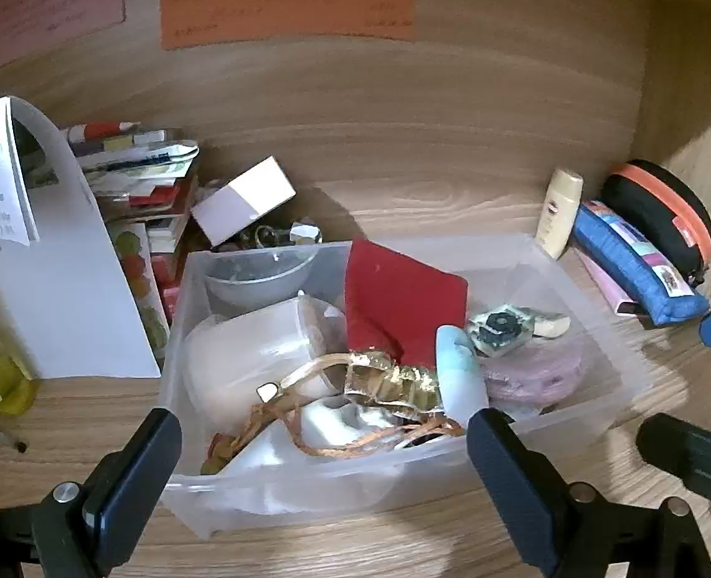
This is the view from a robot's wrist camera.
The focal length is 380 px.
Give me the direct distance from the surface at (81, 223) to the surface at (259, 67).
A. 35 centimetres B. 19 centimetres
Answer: B. 19 centimetres
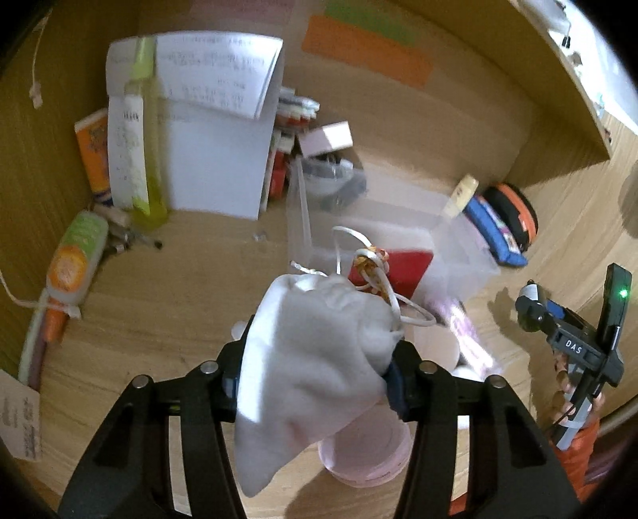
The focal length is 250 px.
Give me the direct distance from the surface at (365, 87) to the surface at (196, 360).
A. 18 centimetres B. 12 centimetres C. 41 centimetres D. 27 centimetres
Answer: C. 41 centimetres
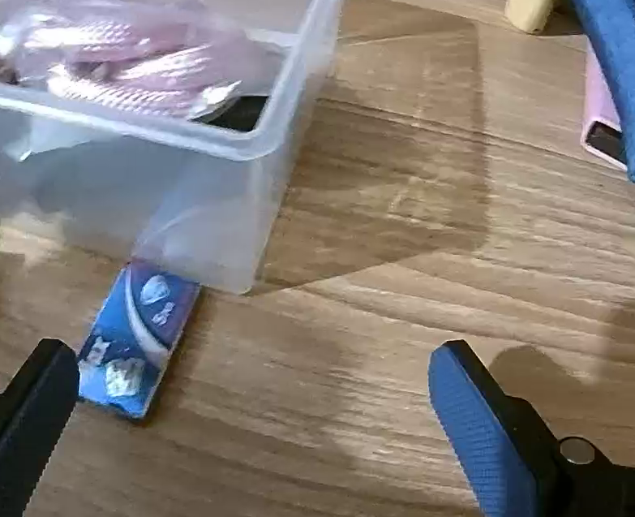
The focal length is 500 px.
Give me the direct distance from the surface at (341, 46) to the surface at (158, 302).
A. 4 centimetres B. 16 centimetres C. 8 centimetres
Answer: B. 16 centimetres
